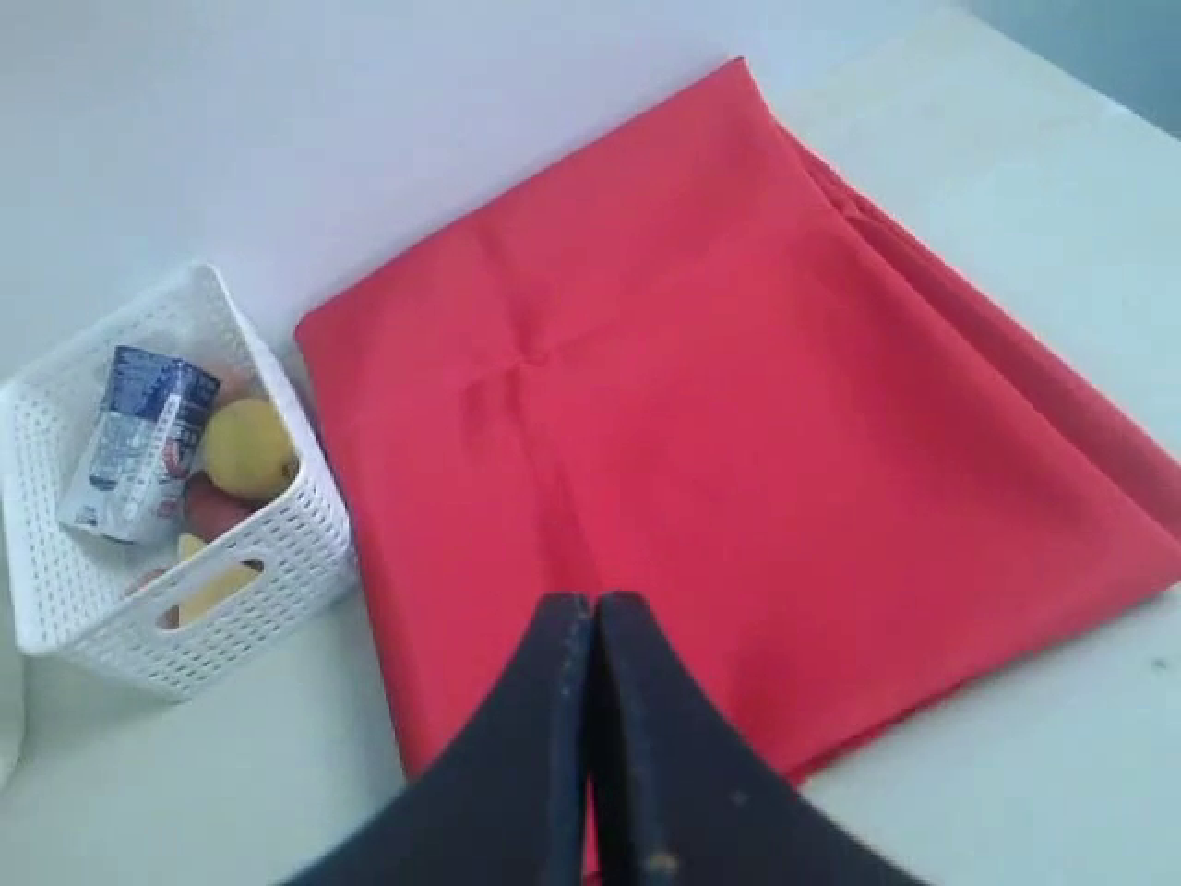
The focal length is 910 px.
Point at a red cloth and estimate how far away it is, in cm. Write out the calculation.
Location: (739, 407)
Endpoints: (373, 625), (991, 303)
Apparent size = √((991 - 373)² + (625 - 303)²) = 697 px
Physical size ≈ 33.5 cm
Distance from the camera = focal length · physical size / apparent size = 910 · 33.5 / 697 = 43.7 cm
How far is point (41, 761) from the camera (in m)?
0.473
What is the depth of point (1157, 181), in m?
0.478
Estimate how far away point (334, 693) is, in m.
0.445
